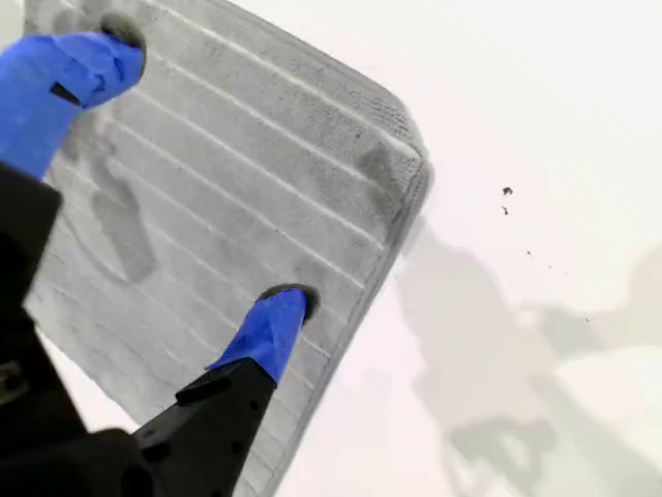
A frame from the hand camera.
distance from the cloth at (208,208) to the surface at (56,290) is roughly 20.6cm
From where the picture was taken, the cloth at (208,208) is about 29.1cm away.
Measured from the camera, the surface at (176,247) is 31.4cm away.
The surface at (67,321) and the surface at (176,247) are 16.6cm apart.
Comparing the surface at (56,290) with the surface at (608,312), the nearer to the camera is the surface at (608,312).
